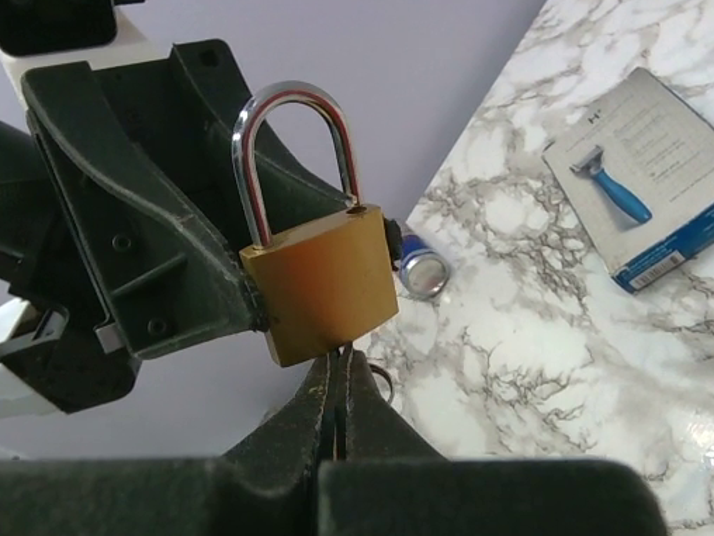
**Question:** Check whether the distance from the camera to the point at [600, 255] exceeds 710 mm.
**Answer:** no

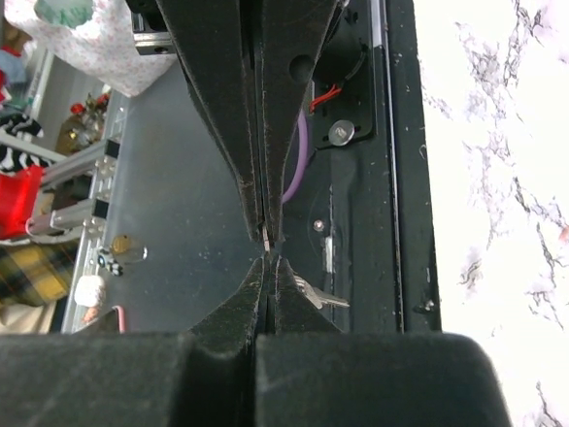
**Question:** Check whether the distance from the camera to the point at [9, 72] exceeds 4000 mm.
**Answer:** no

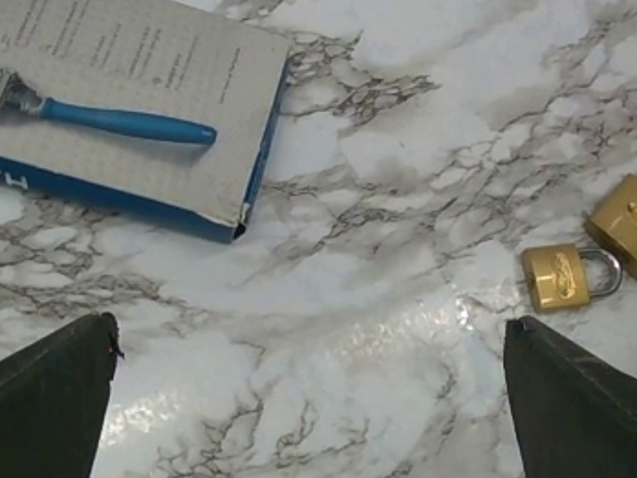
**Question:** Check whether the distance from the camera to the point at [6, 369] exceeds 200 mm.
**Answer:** no

